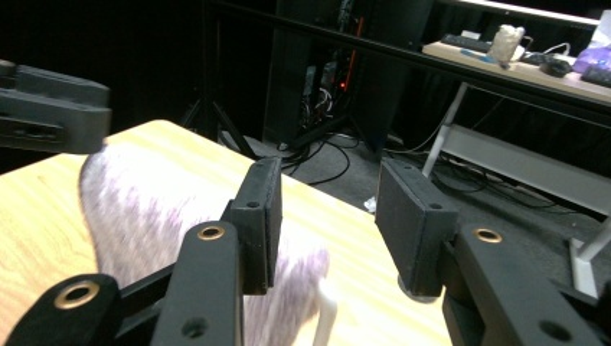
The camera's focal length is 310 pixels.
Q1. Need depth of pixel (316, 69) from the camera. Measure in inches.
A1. Roughly 69.2 inches

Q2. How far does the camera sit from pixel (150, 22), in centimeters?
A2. Roughly 121.1 centimeters

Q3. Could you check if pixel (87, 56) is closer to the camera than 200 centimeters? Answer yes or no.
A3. Yes

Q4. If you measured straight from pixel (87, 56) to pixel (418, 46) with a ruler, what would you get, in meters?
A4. Roughly 1.285 meters

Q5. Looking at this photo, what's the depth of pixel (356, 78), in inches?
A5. Roughly 79.3 inches

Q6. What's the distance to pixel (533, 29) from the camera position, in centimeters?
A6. Roughly 127.1 centimeters

